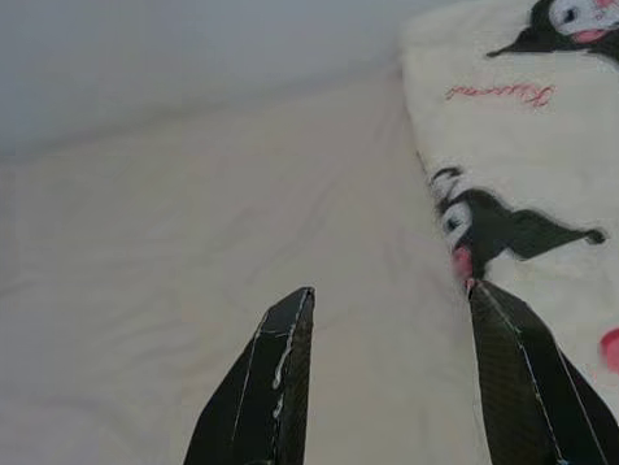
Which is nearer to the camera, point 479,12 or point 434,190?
point 434,190

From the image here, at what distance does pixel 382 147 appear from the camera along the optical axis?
2.445 feet

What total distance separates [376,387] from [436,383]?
0.180ft

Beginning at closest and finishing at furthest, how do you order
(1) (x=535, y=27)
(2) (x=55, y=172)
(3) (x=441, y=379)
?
(3) (x=441, y=379) → (1) (x=535, y=27) → (2) (x=55, y=172)

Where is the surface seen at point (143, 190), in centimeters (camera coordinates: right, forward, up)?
(-25.5, 84.2, 6.5)

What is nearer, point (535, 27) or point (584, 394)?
point (584, 394)

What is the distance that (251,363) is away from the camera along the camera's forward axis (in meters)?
0.086

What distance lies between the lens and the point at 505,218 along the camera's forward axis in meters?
0.518

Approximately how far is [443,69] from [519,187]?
279 millimetres

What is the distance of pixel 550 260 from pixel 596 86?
0.290m

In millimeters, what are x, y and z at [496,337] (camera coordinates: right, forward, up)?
(34, 94, -19)

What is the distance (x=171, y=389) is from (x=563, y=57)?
0.632 meters

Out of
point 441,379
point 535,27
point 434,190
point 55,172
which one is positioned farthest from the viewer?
point 55,172

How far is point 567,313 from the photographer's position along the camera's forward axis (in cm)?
41.8

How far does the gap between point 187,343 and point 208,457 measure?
21.70 inches

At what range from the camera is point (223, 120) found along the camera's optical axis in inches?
35.69

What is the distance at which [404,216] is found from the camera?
0.636 m

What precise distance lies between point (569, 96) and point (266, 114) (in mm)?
467

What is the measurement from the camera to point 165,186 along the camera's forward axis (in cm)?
83.3

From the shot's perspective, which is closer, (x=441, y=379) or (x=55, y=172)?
(x=441, y=379)

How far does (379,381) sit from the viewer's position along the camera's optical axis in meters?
0.496

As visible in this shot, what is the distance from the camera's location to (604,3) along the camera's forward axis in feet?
2.320

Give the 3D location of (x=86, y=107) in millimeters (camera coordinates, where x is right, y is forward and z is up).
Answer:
(-393, 966, 222)
